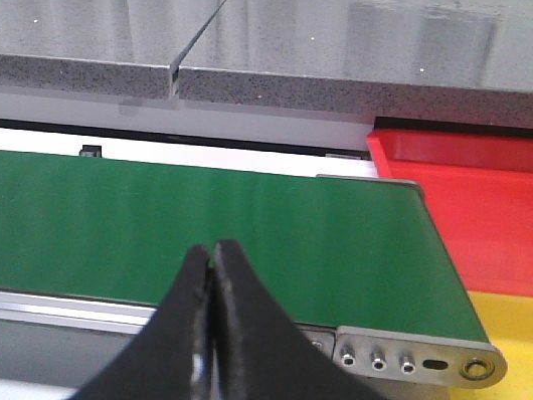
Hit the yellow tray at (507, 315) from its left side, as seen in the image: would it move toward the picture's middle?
no
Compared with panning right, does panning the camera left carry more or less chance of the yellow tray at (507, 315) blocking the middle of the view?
less
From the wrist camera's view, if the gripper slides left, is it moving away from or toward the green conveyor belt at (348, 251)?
away from
